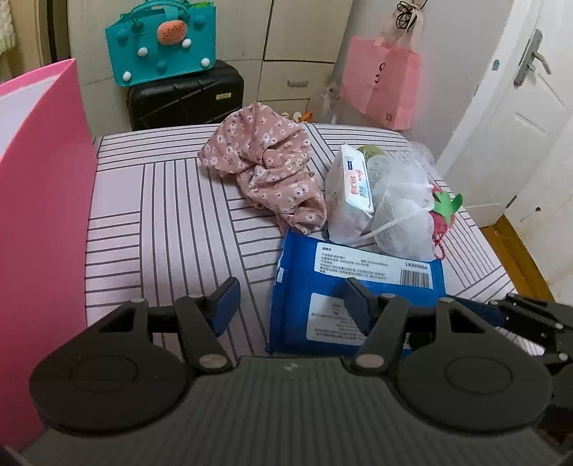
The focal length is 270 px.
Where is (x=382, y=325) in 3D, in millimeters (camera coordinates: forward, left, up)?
(80, -31, -34)

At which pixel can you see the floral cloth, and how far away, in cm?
(265, 169), 18.3 cm

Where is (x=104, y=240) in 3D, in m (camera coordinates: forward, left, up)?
(0.164, 0.137, -0.014)

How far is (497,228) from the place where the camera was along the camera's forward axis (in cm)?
130.8

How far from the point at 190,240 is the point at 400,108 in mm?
754

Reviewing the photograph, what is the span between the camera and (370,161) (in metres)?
0.213

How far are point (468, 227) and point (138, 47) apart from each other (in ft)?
2.594

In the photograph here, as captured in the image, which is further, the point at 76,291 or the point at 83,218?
the point at 83,218

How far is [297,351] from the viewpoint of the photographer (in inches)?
5.52

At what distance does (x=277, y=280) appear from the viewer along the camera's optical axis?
0.162m

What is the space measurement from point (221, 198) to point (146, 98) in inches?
23.35

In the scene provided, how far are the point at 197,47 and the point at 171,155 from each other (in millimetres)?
557

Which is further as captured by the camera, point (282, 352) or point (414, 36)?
point (414, 36)

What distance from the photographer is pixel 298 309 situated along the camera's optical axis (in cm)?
15.1

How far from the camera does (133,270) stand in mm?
156

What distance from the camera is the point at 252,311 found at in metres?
0.158

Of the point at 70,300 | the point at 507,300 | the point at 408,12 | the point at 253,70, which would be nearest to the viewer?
the point at 70,300

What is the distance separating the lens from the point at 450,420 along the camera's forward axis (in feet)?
0.113

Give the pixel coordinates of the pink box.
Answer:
(39,201)
